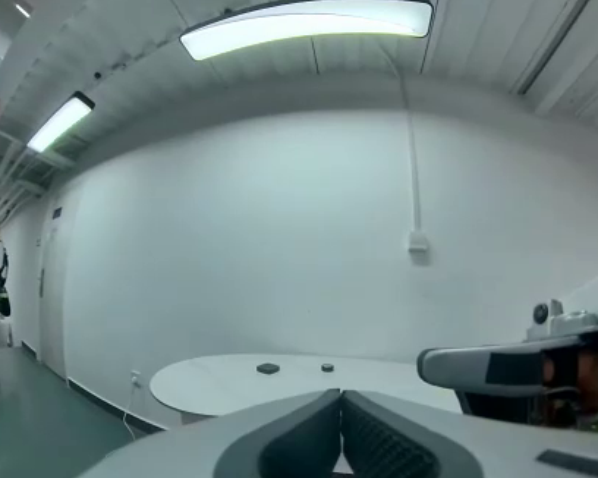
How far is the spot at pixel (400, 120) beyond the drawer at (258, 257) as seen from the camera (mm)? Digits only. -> No drawer visible
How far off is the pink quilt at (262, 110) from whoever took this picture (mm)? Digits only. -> Pink quilt not found
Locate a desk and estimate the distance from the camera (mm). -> (239, 379), 678 millimetres
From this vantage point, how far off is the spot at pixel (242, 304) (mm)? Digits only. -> 1177
